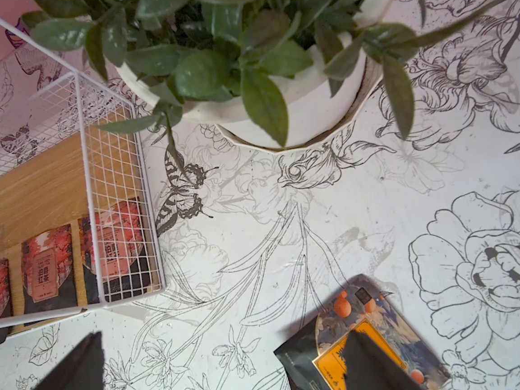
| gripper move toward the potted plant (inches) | right by 0.1, then up by 3.5, then forward by 1.9 |
